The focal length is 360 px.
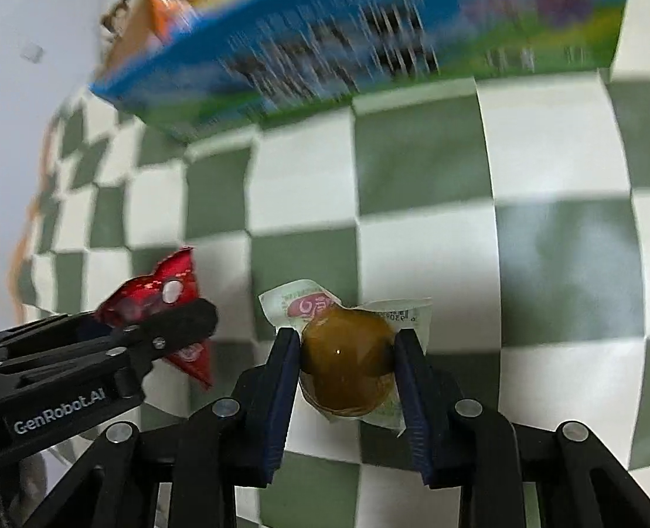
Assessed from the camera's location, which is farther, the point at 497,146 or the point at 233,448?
the point at 497,146

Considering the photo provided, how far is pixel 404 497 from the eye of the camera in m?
0.18

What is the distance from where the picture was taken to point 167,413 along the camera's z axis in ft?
0.90

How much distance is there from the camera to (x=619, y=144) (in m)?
0.14

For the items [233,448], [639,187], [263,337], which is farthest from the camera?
[263,337]

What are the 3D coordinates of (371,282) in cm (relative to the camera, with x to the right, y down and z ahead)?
(2.6, 1.0, 20.1)

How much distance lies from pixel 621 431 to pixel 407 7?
240 mm

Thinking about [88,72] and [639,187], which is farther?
[88,72]

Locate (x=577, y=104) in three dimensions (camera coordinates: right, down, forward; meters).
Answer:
(0.137, -0.086, 0.148)

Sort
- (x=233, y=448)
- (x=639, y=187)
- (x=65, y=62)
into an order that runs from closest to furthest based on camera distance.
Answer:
(x=233, y=448) → (x=639, y=187) → (x=65, y=62)

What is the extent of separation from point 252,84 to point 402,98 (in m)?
0.10

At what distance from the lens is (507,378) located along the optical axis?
0.523 ft

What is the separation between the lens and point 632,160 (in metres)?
0.13

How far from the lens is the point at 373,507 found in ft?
0.60

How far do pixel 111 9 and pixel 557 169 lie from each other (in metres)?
1.68

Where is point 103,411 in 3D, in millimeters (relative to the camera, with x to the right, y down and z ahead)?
(-62, 41, 81)

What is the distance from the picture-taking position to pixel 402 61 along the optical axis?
7.00 inches

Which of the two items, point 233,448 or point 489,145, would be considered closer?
point 233,448

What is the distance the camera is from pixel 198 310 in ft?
0.48

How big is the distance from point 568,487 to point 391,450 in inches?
5.87

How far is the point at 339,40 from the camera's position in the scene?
0.542ft

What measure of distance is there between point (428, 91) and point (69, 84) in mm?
1427

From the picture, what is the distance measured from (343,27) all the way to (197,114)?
0.456ft
